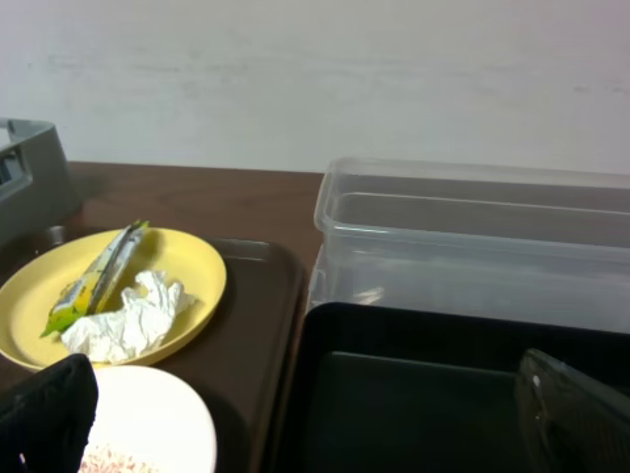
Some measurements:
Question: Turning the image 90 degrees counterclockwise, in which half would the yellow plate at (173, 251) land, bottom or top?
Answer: Bottom

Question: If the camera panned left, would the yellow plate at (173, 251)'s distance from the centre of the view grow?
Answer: No

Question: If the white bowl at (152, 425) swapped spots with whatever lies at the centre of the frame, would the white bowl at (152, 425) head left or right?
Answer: Right

